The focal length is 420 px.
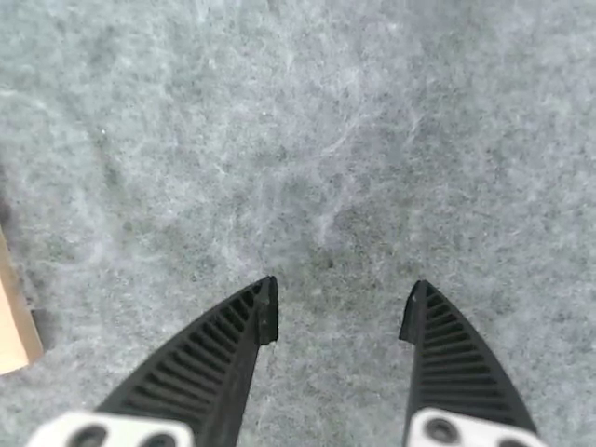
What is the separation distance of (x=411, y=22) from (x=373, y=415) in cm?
14.2

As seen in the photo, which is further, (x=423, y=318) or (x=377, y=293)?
(x=377, y=293)

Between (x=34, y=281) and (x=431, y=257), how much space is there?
5.56 inches

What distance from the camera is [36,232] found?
148 millimetres

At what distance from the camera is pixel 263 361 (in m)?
0.15

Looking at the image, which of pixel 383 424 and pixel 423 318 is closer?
pixel 423 318

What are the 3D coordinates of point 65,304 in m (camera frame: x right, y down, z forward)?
(-0.080, 0.030, 0.149)

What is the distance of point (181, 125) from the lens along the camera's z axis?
15.0cm

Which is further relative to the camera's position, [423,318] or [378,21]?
[378,21]

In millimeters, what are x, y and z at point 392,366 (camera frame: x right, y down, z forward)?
(36, 54, 154)

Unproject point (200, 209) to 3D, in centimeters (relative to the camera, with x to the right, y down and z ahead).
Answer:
(-3.3, -0.3, 15.1)

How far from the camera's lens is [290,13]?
0.493 feet

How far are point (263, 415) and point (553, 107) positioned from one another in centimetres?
15.4

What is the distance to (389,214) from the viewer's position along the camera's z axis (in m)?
0.15

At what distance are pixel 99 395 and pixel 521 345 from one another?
0.15 m

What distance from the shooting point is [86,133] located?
149mm

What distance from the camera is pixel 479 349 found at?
9.7 centimetres

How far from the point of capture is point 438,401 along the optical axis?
8.3cm

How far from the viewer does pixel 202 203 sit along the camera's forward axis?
15.1 cm

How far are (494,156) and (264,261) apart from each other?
0.303ft

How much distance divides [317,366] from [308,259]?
3.9cm
